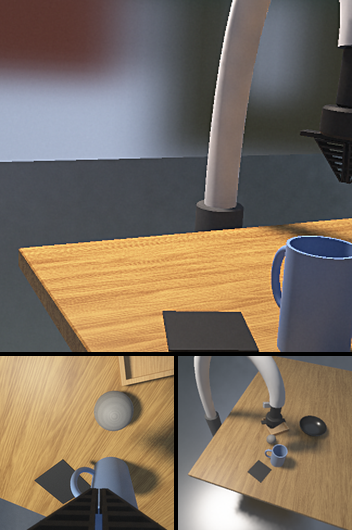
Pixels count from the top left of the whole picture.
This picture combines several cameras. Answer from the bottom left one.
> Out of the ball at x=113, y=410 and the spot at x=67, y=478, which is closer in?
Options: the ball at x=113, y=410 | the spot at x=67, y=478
the ball at x=113, y=410
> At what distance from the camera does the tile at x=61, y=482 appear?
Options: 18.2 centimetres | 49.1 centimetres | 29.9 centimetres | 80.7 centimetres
29.9 centimetres
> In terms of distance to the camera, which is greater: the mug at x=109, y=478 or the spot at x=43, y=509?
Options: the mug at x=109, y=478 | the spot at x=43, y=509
the spot at x=43, y=509
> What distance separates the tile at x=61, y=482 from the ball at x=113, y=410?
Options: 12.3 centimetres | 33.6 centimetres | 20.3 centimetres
20.3 centimetres
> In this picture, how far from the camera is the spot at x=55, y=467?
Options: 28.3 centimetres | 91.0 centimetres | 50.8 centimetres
28.3 centimetres
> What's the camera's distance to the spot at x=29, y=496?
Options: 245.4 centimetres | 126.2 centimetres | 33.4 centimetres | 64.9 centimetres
33.4 centimetres
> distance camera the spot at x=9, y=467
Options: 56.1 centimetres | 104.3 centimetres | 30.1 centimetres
30.1 centimetres
